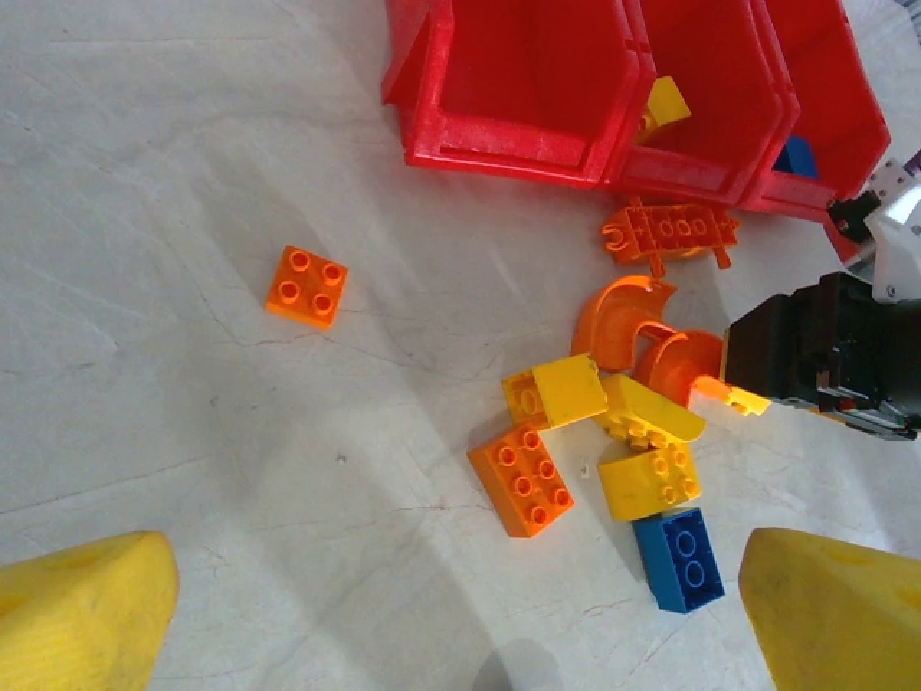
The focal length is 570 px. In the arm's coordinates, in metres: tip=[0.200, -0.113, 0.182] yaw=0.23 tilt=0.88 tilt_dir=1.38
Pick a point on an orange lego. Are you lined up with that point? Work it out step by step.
Orange lego: pixel (305, 294)
Going straight down, the gripper lands at: (277, 549)
Gap right in the picture ≈ 0.001 m
Gap up in the picture ≈ 0.111 m
Picture right, in the arm's axes = (cos(yaw), sin(yaw)) = (cos(0.23), sin(0.23)) = (0.974, 0.228)
Picture up, in the arm's axes = (-sin(yaw), cos(yaw)) = (-0.228, 0.974)
Move = gap right × picture right + gap up × picture up = 0.001 × (0.974, 0.228) + 0.111 × (-0.228, 0.974) = (-0.024, 0.108) m
Goal = tip + move = (0.200, -0.113) + (-0.024, 0.108) = (0.176, -0.005) m
Distance to move = √((-0.024)² + 0.108²) = 0.111 m
Lined up (within 0.02 m)? 0.111 ≥ 0.02, so no
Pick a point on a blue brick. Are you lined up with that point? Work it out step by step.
Blue brick: pixel (679, 562)
Going straight down, the gripper lands at: (277, 549)
Gap right in the picture ≈ 0.207 m
Gap up in the picture ≈ -0.010 m
Picture right, in the arm's axes = (cos(yaw), sin(yaw)) = (cos(0.23), sin(0.23)) = (0.974, 0.228)
Picture up, in the arm's axes = (-sin(yaw), cos(yaw)) = (-0.228, 0.974)
Move = gap right × picture right + gap up × picture up = 0.207 × (0.974, 0.228) + (-0.010) × (-0.228, 0.974) = (0.204, 0.037) m
Goal = tip + move = (0.200, -0.113) + (0.204, 0.037) = (0.404, -0.076) m
Distance to move = √(0.204² + 0.037²) = 0.207 m
Lined up (within 0.02 m)? 0.207 ≥ 0.02, so no
